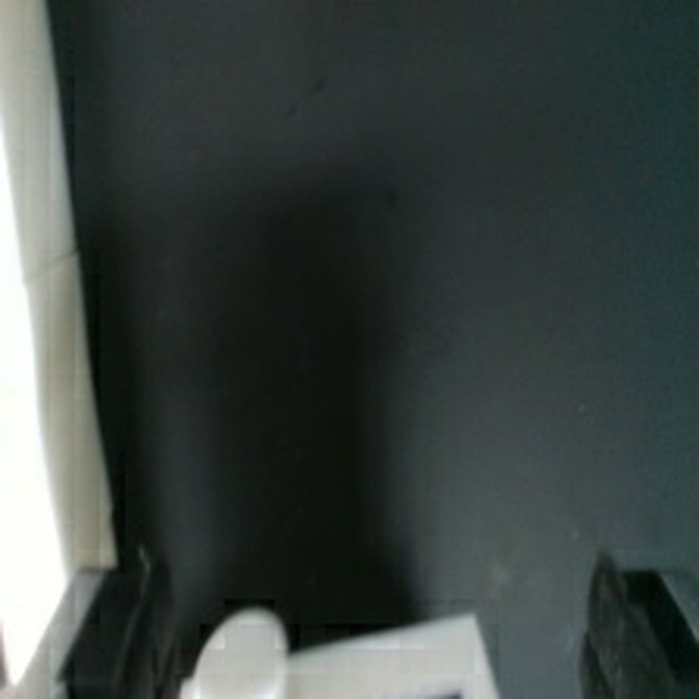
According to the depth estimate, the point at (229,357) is 169 mm from the camera.
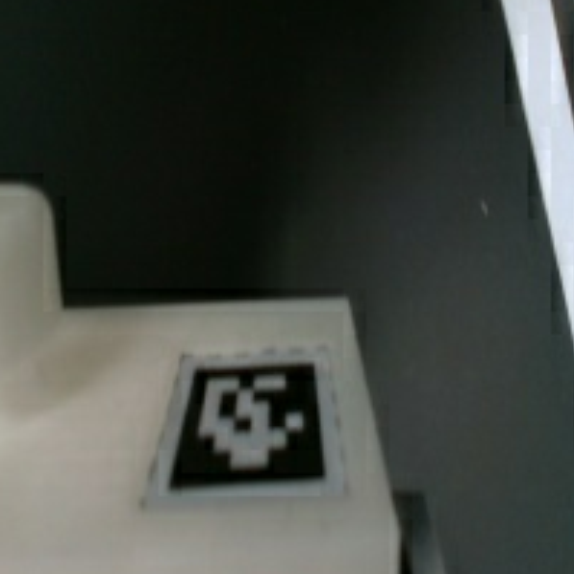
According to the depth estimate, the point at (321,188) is 112 mm from the camera.
